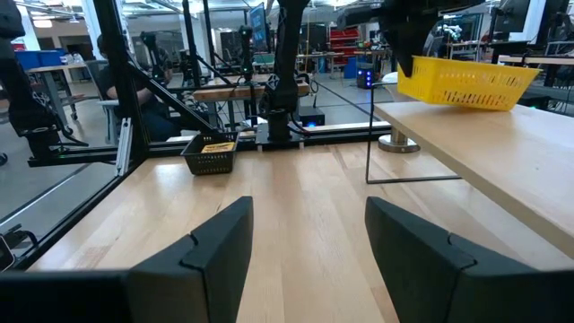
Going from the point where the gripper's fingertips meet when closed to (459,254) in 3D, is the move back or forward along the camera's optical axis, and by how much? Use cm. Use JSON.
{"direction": "back", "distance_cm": 4.5}

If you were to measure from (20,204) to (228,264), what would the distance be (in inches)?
120.02

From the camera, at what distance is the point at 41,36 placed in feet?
13.527

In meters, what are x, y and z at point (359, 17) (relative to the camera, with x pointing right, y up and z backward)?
(0.105, 0.202, -0.414)

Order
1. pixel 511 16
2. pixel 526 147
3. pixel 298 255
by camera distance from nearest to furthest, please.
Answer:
pixel 526 147 < pixel 298 255 < pixel 511 16

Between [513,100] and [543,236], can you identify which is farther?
[513,100]

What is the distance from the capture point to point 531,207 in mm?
168

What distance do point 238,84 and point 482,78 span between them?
1760 mm

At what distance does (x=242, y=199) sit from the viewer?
0.335 ft

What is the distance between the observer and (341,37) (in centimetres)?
506.9

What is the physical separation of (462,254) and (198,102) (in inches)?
83.59

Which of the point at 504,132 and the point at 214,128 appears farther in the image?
the point at 214,128

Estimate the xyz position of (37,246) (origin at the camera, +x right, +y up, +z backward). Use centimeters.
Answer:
(-35.4, -12.4, -41.1)

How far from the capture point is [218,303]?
0.067 meters

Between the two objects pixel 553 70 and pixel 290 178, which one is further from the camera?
pixel 553 70

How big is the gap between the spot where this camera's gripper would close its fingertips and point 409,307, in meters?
0.044

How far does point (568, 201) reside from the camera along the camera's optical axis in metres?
0.172

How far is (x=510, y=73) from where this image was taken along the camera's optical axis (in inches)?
14.26

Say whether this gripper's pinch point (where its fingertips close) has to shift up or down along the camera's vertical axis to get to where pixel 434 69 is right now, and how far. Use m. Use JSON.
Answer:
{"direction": "up", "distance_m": 0.133}

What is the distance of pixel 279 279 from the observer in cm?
33.0

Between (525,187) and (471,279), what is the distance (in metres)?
0.182

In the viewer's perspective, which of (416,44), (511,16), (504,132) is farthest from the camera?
(511,16)

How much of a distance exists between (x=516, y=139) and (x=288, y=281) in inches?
10.76

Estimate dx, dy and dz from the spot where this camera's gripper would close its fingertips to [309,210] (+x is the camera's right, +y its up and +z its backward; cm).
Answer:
(2.7, -6.2, -35.3)

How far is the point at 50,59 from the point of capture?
12.408 feet

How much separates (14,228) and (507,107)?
0.679m

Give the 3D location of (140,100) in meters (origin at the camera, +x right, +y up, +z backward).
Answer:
(-0.378, 0.154, -0.755)
